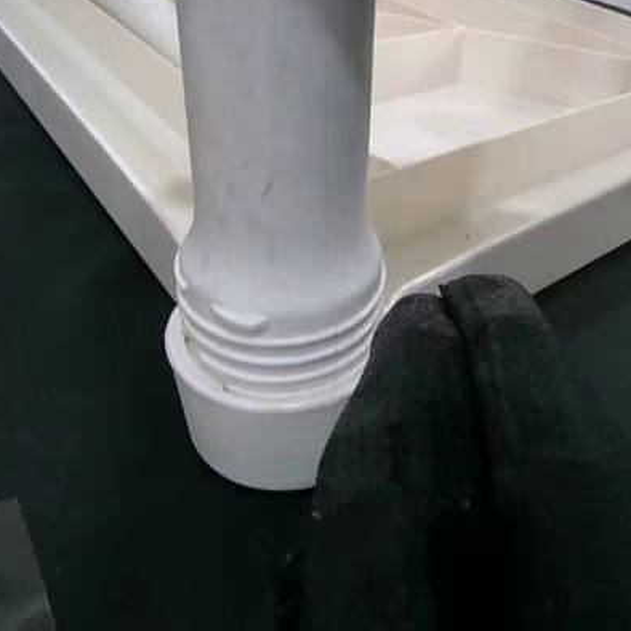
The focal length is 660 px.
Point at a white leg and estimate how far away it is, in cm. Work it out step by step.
Location: (276, 317)
Edge pixels: (192, 175), (365, 174)
Size in the image = √((365 − 192)² + (175 − 174)²) = 173 px
Actual size ≈ 2.9 cm
Distance from the camera = focal length × actual size ÷ size in the image = 660 × 2.9 ÷ 173 = 11.1 cm
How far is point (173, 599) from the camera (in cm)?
11.7
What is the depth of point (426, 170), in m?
0.191
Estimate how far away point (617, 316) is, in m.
0.210
